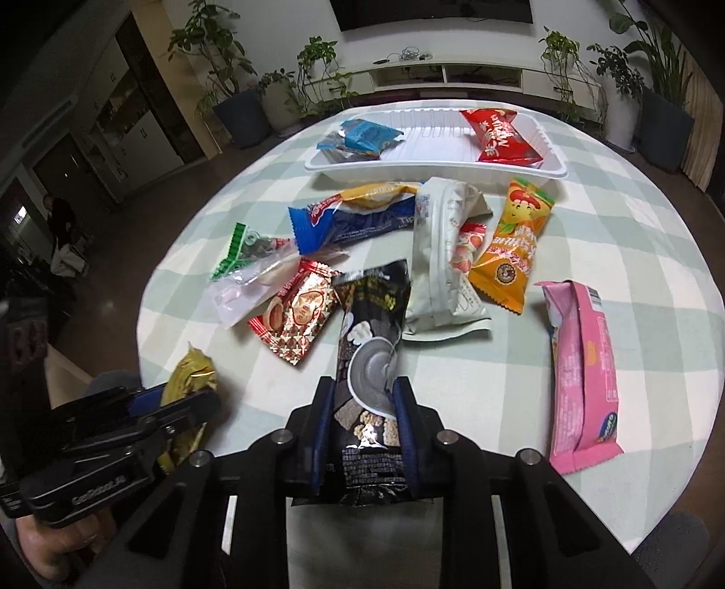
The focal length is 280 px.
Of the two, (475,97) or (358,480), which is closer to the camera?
(358,480)

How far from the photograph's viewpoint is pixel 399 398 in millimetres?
102

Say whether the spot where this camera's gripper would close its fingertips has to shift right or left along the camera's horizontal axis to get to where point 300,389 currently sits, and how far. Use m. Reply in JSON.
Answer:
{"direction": "left", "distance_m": 0.039}

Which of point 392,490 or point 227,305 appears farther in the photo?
point 227,305

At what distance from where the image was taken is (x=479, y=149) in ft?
0.885

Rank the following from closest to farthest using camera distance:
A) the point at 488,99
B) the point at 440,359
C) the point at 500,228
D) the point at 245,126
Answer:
the point at 440,359 < the point at 500,228 < the point at 488,99 < the point at 245,126

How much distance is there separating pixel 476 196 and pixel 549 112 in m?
2.038

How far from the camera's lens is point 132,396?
0.133 metres

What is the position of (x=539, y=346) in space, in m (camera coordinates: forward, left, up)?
(0.139, -0.104, -0.019)

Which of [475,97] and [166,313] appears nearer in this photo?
[166,313]

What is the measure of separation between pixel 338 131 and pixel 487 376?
0.292 m

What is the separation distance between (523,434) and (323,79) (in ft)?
7.088

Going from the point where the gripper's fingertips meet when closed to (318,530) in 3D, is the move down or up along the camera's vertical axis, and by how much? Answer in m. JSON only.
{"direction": "down", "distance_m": 0.075}

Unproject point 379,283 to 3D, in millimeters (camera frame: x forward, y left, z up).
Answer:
(153, -9, 17)

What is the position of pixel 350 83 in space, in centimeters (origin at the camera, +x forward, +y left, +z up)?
(139.2, 8.9, 156.6)

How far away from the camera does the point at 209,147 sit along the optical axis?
86.54 inches

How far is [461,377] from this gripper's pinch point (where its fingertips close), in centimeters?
5.4

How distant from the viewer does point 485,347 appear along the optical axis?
14.9 centimetres

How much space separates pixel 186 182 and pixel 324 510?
9.925 feet

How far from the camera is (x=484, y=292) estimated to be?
0.166 m

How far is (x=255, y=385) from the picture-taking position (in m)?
0.169

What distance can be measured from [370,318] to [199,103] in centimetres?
303.9

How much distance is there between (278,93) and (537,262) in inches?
88.40

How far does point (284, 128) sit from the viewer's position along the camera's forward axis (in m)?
1.810

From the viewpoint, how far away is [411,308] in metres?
0.148

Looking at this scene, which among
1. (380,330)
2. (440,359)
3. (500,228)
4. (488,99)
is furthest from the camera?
(488,99)

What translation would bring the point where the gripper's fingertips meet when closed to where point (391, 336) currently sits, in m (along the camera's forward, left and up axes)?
(0.005, -0.013, 0.026)
